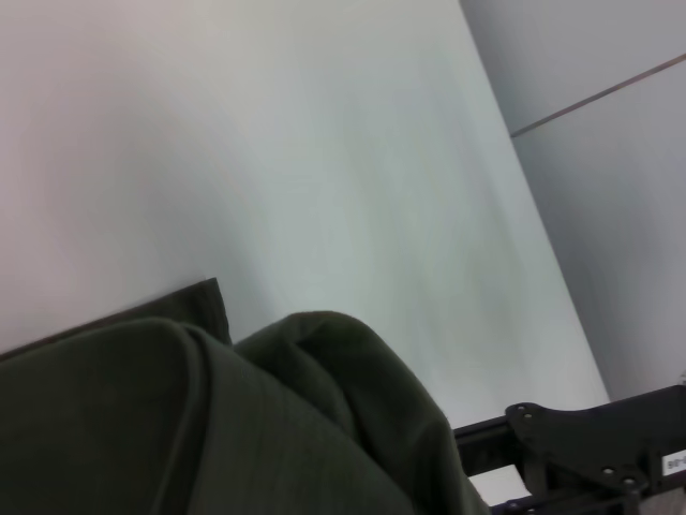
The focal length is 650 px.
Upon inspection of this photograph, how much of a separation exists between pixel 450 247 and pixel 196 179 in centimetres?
24.0

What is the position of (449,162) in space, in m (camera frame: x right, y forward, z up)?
(0.096, 0.555, 0.084)

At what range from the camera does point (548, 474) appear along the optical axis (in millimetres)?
271

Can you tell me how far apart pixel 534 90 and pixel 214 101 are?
1.269 ft

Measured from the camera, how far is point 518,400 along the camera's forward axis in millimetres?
528

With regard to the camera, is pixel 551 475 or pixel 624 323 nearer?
pixel 551 475

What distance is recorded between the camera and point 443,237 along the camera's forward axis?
0.515 metres

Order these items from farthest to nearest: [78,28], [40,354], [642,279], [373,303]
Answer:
[642,279] → [373,303] → [78,28] → [40,354]

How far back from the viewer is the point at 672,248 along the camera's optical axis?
0.615 metres

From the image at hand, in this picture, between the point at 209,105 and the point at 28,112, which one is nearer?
the point at 28,112

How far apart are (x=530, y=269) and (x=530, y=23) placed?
23.8 cm

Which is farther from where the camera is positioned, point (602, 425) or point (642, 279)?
point (642, 279)

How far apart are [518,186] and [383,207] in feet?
0.733

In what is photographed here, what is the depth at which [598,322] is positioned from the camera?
0.677m

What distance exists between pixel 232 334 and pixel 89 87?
0.459 feet

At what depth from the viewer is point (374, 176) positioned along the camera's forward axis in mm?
471

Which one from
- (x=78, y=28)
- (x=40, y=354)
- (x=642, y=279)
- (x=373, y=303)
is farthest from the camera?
(x=642, y=279)

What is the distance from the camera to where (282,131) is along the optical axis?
0.411m

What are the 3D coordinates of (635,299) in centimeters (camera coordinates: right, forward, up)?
(29.5, 65.0, -3.7)

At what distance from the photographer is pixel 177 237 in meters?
0.330

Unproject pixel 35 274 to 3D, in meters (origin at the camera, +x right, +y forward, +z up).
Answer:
(-0.125, 0.275, -0.005)

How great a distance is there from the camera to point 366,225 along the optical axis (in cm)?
44.8

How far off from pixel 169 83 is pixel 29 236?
12.2 centimetres
